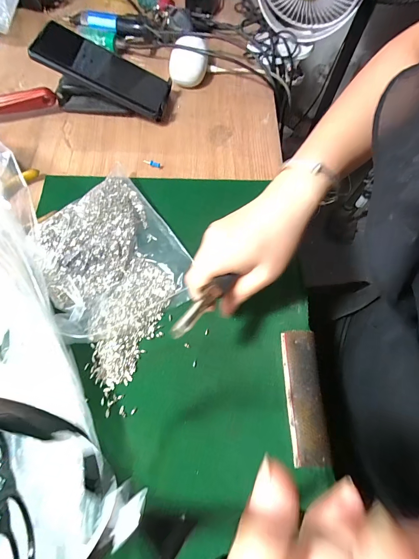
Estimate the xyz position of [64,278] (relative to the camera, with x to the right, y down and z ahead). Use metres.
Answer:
(-0.148, -0.001, 0.296)

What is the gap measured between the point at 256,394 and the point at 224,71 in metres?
0.472

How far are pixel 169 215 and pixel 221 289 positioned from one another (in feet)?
0.552

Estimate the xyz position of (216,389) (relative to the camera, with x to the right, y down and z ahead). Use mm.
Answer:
(6, 105, 280)

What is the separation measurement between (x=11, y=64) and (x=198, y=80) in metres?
0.307

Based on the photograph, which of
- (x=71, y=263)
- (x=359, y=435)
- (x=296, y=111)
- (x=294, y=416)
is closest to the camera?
(x=294, y=416)

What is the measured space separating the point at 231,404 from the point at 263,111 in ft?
1.322

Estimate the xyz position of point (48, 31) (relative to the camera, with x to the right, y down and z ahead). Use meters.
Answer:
(-0.210, -0.324, 0.382)

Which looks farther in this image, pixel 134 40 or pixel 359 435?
pixel 134 40

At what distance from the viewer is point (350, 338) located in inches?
15.02

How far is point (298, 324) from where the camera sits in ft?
0.990

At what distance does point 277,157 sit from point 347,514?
38.4cm

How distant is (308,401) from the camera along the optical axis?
0.272m

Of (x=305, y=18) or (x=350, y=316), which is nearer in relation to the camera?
(x=350, y=316)

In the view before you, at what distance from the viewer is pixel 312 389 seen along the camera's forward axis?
0.912 ft

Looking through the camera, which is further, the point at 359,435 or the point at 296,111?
the point at 296,111

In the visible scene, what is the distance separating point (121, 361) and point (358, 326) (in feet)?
0.949

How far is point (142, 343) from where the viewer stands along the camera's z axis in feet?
0.966

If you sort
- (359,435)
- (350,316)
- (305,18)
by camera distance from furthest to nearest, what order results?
(305,18) > (350,316) > (359,435)

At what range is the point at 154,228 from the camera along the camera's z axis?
345 mm

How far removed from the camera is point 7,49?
1.590 feet

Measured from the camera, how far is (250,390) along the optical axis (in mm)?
281

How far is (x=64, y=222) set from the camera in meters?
0.316
